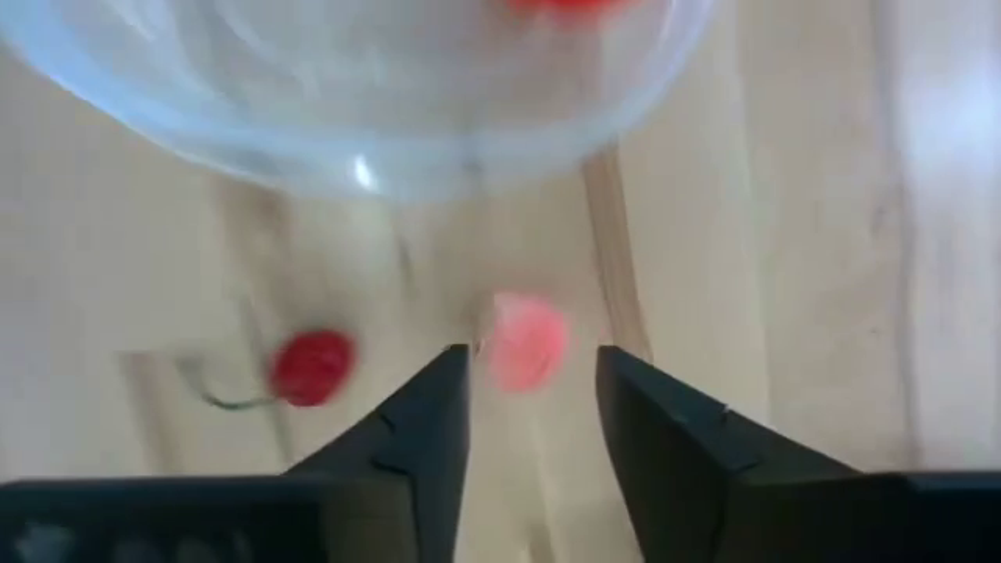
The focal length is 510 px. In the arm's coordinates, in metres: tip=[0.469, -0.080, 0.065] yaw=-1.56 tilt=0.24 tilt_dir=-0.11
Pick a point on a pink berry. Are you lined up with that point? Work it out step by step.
Pink berry: at (524, 340)
Where the gripper would land: (523, 313)
Gap right in the image ≈ 0.001 m
Gap up in the image ≈ -0.009 m
Image right, in the arm's axes = (cos(yaw), sin(yaw)) = (cos(-1.56), sin(-1.56)) = (0.011, -1.000)
Image up, in the arm's axes = (-sin(yaw), cos(yaw)) = (1.000, 0.011)
Move = gap right × image right + gap up × image up = 0.001 × (0.011, -1.000) + (-0.009) × (1.000, 0.011) = (-0.009, -0.001) m
New position = tip + move = (0.469, -0.080) + (-0.009, -0.001) = (0.460, -0.081) m
Length of the move = √((-0.009)² + (-0.001)²) = 0.009 m
Lined up (within 0.02 m)? 0.009 < 0.02, so yes
